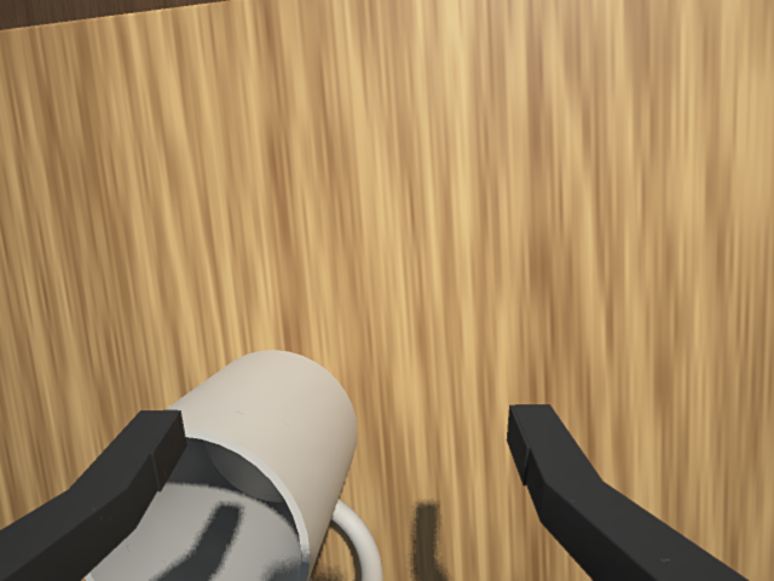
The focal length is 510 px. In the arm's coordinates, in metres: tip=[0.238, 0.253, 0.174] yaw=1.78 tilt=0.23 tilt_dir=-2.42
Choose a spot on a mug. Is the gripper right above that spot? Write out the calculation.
Mug: pixel (234, 499)
Where the gripper would land: (395, 316)
Offset right in the image ≈ -0.086 m
Offset up in the image ≈ -0.095 m
Image right, in the arm's axes = (cos(yaw), sin(yaw)) = (cos(1.78), sin(1.78)) = (-0.208, 0.978)
Image up, in the arm's axes = (-sin(yaw), cos(yaw)) = (-0.978, -0.208)
Move = offset right * image right + offset up * image up = -0.086 * (-0.208, 0.978) + (-0.095) * (-0.978, -0.208) = (0.111, -0.064) m
Goal = tip + move = (0.238, 0.253) + (0.111, -0.064) = (0.349, 0.189) m
Length of the move = sqrt(0.111^2 + (-0.064)^2) = 0.128 m
Lined up (within 0.02 m)? 0.128 >= 0.02, so no
